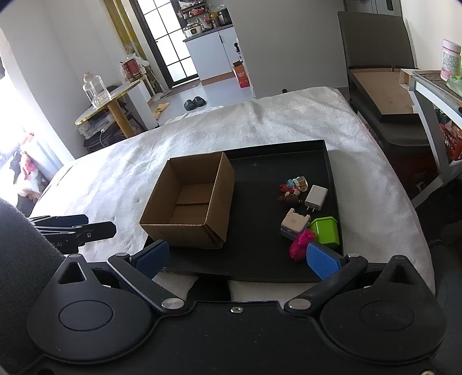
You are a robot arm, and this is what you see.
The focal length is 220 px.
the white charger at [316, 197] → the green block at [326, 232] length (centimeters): 9.2
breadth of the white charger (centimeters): 3.5
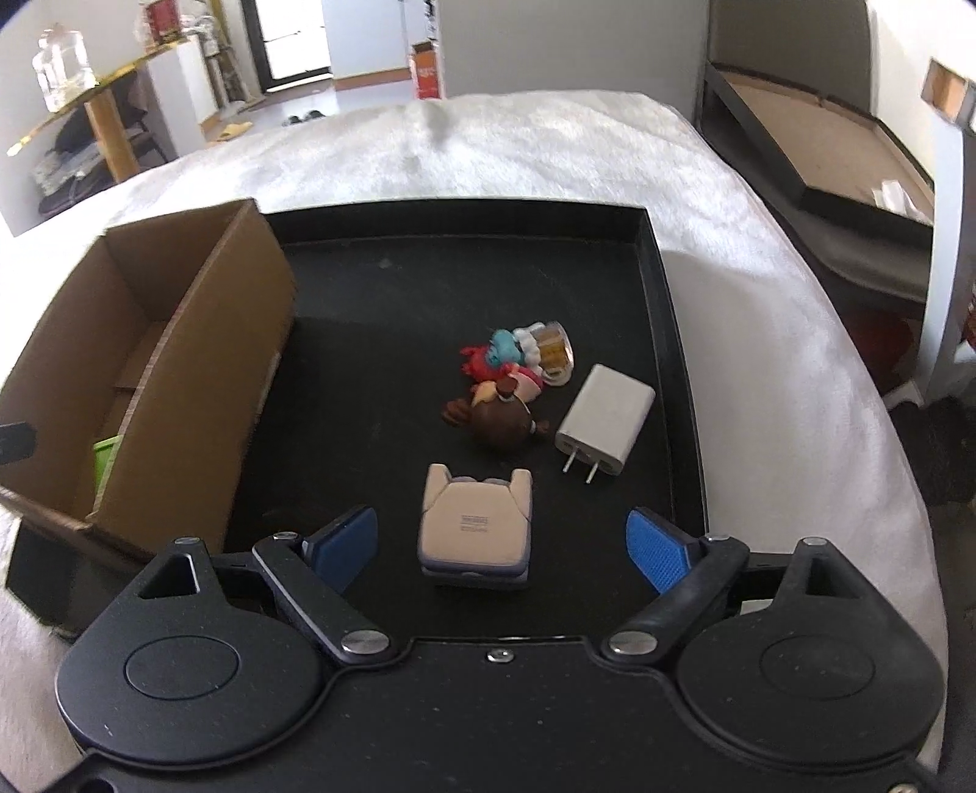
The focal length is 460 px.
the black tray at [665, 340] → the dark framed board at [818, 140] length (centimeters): 52.8
